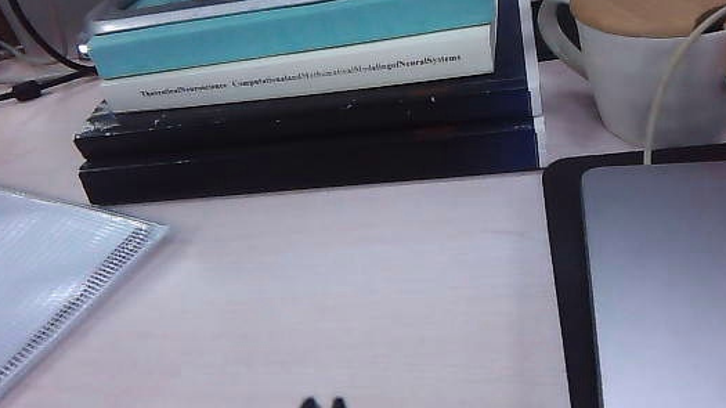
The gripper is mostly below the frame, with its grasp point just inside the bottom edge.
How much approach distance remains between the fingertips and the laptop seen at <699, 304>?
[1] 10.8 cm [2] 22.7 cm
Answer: 1
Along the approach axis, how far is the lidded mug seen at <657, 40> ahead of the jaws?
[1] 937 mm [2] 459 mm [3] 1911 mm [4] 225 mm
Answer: 4
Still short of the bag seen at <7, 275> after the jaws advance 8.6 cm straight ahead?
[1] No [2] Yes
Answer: 2
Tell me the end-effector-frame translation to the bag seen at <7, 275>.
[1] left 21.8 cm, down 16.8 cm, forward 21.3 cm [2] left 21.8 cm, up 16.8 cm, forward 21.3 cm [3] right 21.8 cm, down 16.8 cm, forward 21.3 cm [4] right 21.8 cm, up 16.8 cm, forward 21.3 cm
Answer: 1
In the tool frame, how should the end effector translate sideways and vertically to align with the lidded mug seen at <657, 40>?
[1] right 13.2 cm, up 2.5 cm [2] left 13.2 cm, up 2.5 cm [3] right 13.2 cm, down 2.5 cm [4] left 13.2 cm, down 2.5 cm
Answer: 3
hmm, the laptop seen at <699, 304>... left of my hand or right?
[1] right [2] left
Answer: 1
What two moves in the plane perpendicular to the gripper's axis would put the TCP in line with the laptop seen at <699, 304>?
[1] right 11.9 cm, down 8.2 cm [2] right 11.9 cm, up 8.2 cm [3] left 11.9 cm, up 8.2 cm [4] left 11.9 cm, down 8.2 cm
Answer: 1
